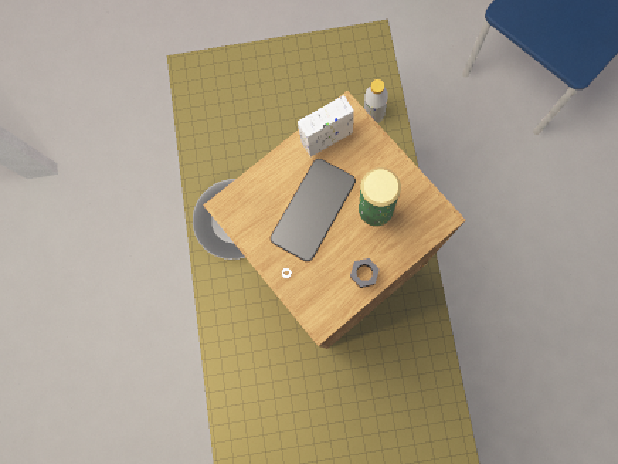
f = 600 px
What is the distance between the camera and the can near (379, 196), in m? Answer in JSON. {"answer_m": 0.78}
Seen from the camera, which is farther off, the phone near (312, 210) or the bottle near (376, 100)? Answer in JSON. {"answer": "bottle"}
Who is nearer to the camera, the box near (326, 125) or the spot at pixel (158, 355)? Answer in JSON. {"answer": "box near (326, 125)"}
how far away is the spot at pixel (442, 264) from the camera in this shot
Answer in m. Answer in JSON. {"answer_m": 2.36}
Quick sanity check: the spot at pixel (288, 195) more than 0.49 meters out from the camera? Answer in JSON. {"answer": true}
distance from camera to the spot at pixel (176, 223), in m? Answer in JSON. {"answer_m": 2.45}
